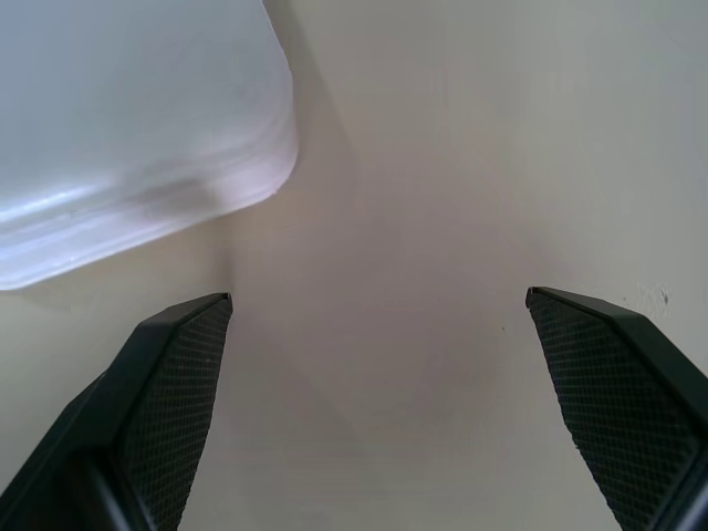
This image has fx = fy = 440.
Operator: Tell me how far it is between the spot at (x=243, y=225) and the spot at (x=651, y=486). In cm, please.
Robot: 9.7 cm
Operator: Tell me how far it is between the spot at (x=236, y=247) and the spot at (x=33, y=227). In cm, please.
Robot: 4.2 cm
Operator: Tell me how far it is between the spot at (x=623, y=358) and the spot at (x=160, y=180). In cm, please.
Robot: 9.1 cm
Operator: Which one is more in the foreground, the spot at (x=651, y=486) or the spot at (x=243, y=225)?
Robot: the spot at (x=651, y=486)
